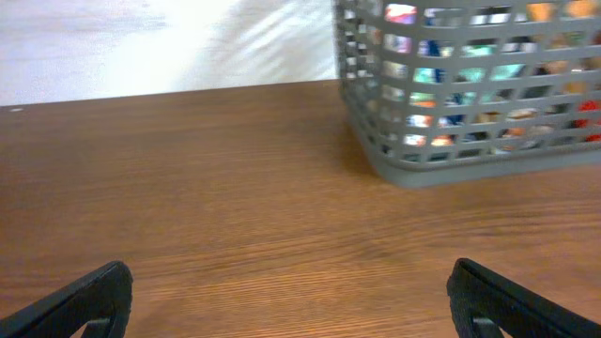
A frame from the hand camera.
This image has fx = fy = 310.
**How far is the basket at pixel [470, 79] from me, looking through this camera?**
26.3 centimetres

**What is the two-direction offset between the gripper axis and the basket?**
14.8 centimetres to the right and 2.7 centimetres up

